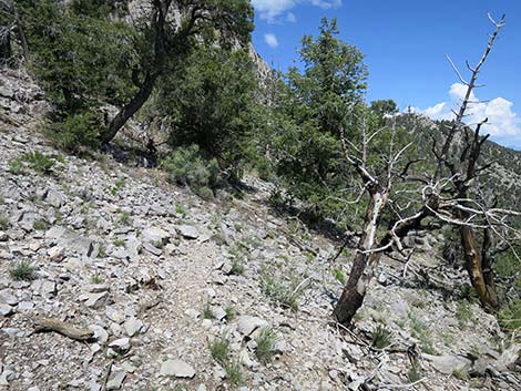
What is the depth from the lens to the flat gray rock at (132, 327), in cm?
407.0
